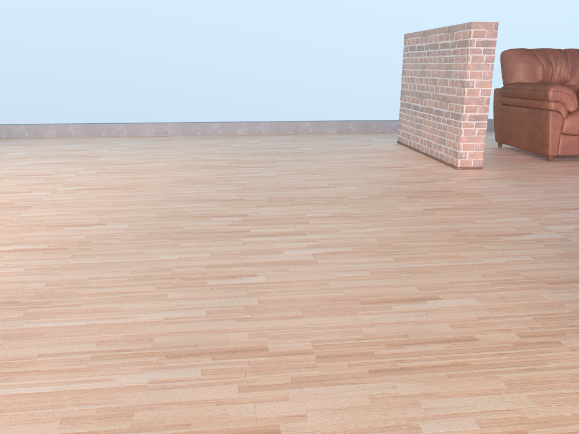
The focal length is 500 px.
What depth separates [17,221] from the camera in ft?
8.31

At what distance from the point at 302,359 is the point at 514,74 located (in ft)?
13.7

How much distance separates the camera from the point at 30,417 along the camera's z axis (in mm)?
1122

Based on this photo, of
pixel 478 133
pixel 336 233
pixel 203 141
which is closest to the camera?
pixel 336 233

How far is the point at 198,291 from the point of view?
1750 mm

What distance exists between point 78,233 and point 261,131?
3649 mm

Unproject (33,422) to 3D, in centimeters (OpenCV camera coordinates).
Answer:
(-57, 45, 111)

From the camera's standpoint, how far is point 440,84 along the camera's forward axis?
4.09 meters

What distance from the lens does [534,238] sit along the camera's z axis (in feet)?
7.53

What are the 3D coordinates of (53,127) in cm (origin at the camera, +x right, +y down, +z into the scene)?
(-259, -98, 550)

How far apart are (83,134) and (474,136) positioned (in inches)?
161

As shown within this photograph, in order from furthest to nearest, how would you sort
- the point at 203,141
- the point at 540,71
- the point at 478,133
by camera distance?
1. the point at 203,141
2. the point at 540,71
3. the point at 478,133

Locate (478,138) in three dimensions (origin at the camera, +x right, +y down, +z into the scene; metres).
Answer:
(1.43, -0.59, 3.78)

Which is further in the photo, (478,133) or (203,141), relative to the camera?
(203,141)

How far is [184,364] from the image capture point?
1.32m

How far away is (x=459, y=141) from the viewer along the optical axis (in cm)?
377

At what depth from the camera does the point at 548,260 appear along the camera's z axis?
80.4 inches

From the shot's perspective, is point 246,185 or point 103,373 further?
point 246,185

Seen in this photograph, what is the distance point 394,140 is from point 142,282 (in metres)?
3.98

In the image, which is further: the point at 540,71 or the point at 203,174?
the point at 540,71

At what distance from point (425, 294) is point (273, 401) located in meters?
0.77

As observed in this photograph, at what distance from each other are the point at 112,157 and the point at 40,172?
697 mm

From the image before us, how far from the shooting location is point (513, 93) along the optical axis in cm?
445
